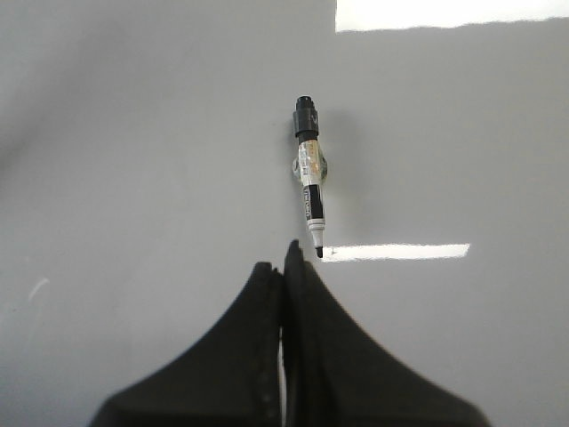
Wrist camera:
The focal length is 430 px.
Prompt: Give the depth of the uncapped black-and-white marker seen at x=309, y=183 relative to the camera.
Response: 347 millimeters

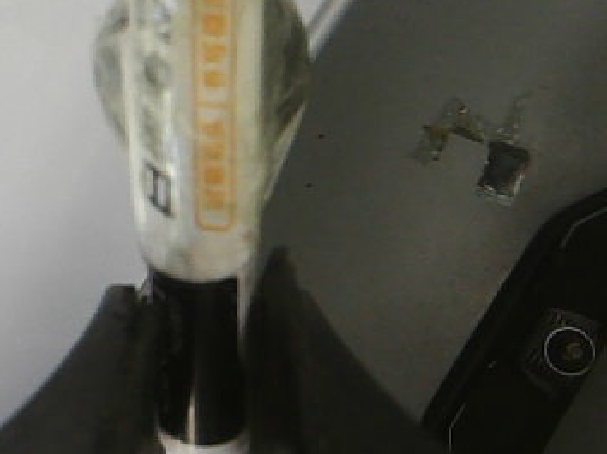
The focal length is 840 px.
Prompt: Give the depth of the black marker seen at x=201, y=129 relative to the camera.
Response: 102 millimeters

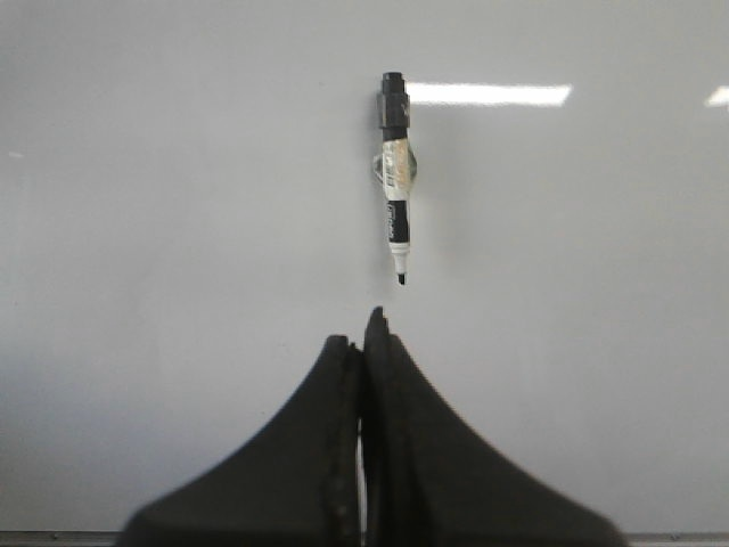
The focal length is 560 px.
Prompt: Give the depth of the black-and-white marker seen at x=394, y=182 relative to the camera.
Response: 359 millimeters

